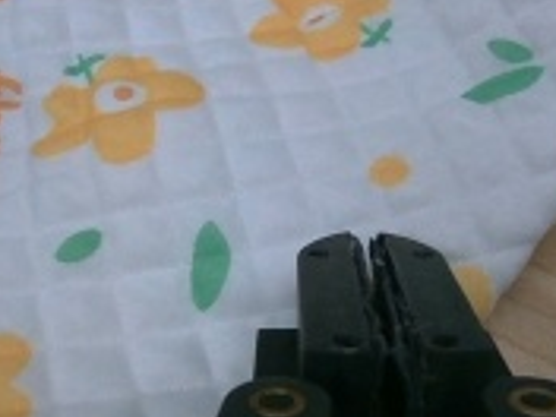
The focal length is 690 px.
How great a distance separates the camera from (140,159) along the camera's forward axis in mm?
121

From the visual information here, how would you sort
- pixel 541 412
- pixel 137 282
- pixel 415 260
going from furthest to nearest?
pixel 137 282, pixel 415 260, pixel 541 412

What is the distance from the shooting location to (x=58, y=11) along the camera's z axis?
141mm

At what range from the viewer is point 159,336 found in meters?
0.105

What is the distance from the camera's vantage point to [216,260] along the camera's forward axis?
0.362ft

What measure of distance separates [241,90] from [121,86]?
0.022 meters

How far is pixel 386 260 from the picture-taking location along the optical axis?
9.1cm

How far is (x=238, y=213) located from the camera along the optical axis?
0.115m

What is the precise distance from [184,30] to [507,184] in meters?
0.069

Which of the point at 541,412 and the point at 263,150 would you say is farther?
the point at 263,150

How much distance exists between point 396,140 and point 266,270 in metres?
0.039

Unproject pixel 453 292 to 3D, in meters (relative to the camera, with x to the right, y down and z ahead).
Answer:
(0.021, 0.010, 0.082)

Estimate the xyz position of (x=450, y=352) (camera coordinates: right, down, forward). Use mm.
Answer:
(18, 15, 71)

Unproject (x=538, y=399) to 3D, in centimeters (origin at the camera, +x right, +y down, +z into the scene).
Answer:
(2.7, 2.0, 6.9)

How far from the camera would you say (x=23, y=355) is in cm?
10.2

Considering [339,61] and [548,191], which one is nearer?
[548,191]

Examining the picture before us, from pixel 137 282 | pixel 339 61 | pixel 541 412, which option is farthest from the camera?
pixel 339 61

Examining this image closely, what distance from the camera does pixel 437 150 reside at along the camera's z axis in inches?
4.68

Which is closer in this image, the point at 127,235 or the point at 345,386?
the point at 345,386

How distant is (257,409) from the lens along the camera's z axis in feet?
0.226

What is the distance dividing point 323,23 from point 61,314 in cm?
7.5

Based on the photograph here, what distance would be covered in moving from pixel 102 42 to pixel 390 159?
61mm

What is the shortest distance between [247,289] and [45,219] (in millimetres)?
40
